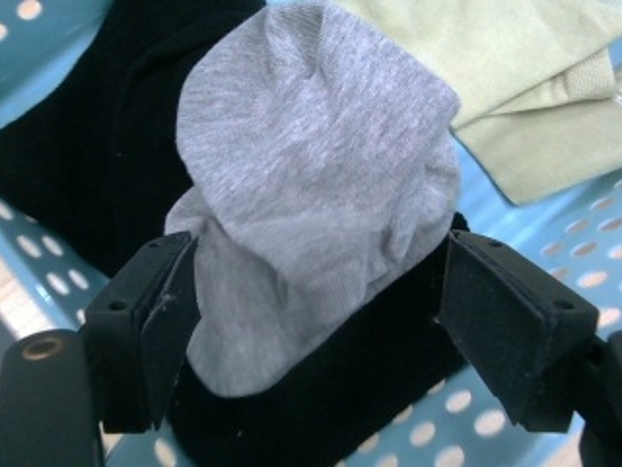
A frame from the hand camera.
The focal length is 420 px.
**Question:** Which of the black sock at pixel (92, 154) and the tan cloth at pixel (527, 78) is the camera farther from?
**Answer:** the tan cloth

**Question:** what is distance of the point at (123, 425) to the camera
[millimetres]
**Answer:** around 70 millimetres

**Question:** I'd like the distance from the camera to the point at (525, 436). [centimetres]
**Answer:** around 10.7 centimetres

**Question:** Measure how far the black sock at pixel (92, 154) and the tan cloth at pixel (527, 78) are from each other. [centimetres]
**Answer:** around 18.1 centimetres

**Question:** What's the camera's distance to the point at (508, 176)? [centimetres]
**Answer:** around 19.4 centimetres

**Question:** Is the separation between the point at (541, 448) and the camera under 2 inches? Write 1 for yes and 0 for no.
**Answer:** 0

